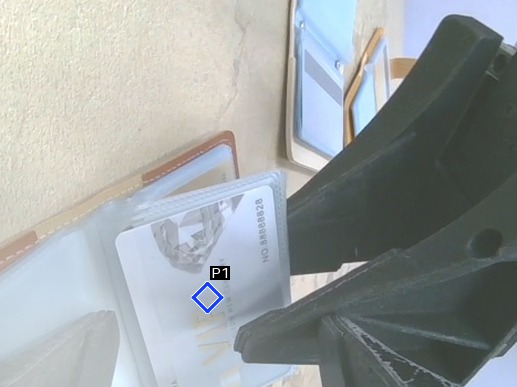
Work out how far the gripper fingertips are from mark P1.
16 mm

